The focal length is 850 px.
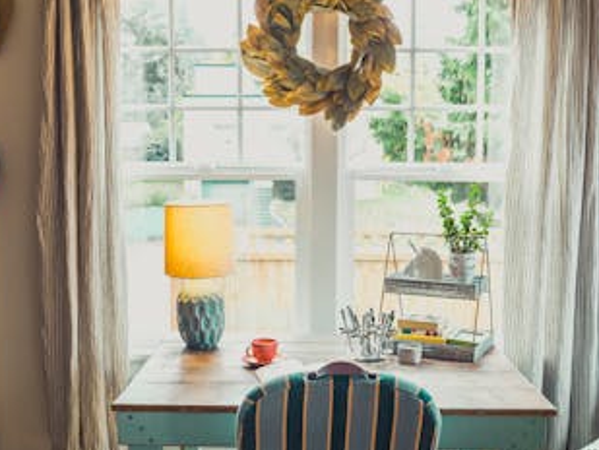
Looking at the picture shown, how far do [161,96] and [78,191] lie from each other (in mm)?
534

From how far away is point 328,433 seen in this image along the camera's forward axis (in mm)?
1986

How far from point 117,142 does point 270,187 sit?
0.64 m

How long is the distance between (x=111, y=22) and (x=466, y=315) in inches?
72.4

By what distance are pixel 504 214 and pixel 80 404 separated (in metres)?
1.85

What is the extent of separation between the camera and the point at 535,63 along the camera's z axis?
322 cm

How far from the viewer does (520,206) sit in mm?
3257

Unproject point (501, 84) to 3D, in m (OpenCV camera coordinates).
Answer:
(0.82, -0.57, 3.44)

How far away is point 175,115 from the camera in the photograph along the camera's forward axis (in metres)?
3.50

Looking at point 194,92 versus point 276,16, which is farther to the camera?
point 194,92

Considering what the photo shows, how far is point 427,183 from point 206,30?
109 cm

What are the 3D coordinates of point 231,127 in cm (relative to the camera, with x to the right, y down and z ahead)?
(-28, -40, 349)

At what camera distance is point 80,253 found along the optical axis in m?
3.30

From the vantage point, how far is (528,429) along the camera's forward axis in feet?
7.65

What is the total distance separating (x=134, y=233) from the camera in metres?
3.56

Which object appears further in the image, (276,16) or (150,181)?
(150,181)

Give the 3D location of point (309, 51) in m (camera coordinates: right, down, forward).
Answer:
(0.04, -0.68, 3.36)

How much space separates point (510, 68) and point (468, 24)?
306 mm

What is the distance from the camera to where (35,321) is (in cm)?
347

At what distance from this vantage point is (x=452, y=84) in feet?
11.3

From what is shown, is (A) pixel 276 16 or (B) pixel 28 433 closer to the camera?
(A) pixel 276 16
